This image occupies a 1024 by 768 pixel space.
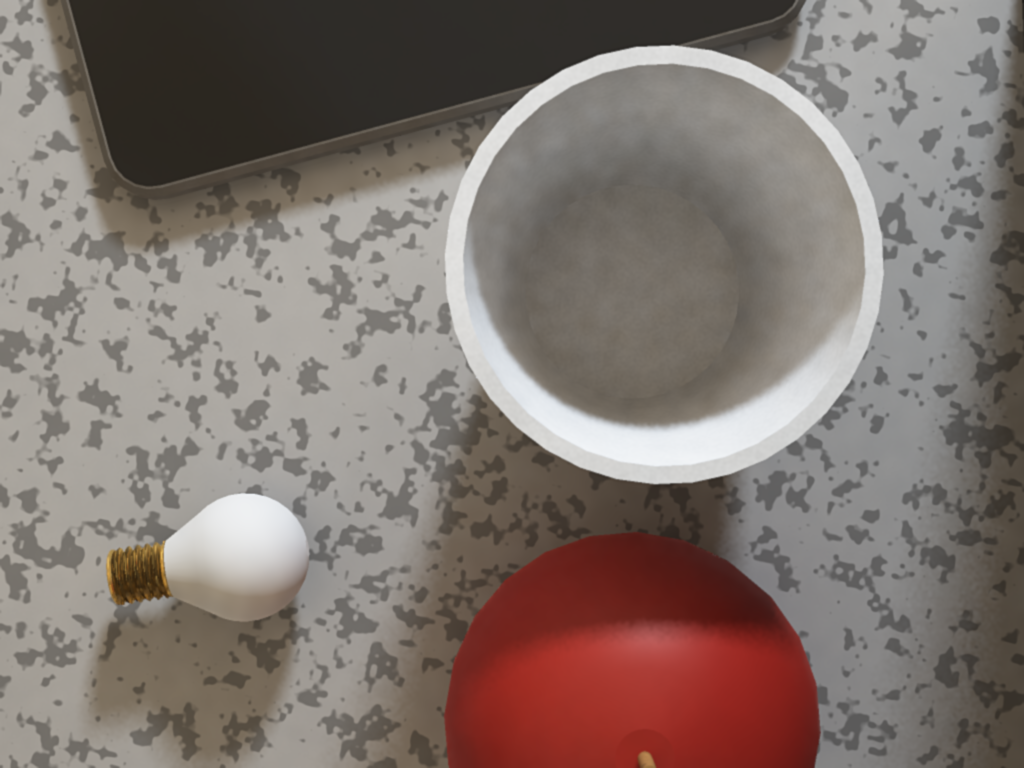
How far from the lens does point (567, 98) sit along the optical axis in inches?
10.74

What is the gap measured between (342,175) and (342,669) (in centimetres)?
10.6

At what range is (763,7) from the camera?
33.5 cm

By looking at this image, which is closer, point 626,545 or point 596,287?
point 626,545

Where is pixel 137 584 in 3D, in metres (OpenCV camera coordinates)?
(-0.076, 0.041, 0.325)

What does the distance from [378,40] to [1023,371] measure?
154mm

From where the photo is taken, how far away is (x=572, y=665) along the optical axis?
0.281 meters

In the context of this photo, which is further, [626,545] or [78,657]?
[78,657]

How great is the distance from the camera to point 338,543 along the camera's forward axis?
1.125 ft

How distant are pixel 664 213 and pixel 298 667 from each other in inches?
4.89

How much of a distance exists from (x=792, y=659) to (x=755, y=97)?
10.2cm

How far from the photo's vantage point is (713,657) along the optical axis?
0.925ft

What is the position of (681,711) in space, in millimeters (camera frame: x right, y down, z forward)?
(29, 57, 278)

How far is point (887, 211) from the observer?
1.127 feet

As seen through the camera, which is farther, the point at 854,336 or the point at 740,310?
the point at 740,310

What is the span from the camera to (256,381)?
34.3 cm

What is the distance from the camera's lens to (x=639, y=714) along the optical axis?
0.909ft

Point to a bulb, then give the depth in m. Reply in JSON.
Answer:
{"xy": [220, 561], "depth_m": 0.317}
